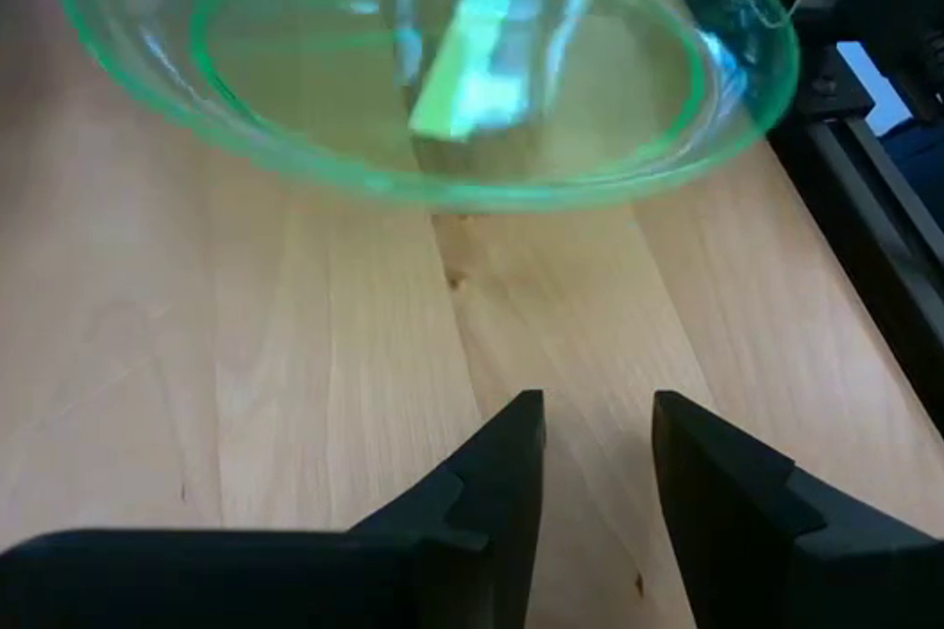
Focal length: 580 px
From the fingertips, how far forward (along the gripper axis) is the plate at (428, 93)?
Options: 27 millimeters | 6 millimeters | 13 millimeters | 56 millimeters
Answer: 56 millimeters
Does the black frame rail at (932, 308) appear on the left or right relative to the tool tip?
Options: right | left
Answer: right
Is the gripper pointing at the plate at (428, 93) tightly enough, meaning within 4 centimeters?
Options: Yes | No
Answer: No
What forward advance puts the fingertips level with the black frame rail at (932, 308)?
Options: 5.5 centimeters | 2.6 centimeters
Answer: 2.6 centimeters
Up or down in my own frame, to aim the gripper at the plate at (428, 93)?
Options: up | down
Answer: up
